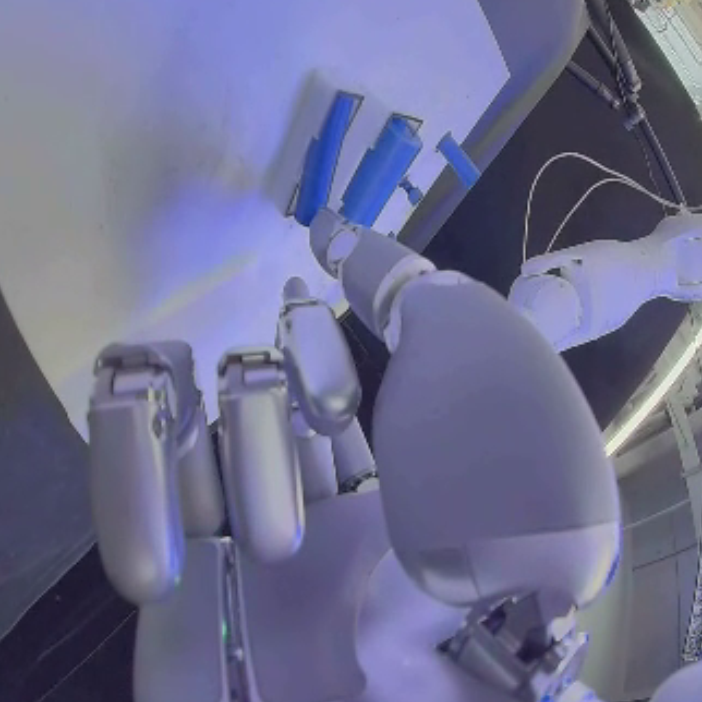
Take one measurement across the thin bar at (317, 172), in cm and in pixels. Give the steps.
Actual span ≈ 5.2 cm
Opposite edges: (299, 224), (346, 92)
Apparent span = sqrt((346 - 299)^2 + (224 - 92)^2) = 140 px
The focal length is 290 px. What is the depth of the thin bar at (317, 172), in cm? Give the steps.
Depth = focal length * actual span / apparent span = 290 * 5.2 / 140 = 10.8 cm
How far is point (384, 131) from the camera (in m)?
0.129
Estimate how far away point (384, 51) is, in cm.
11.3
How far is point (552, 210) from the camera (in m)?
0.631
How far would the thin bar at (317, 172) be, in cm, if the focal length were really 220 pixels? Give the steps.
Depth = focal length * actual span / apparent span = 220 * 5.2 / 140 = 8.2 cm
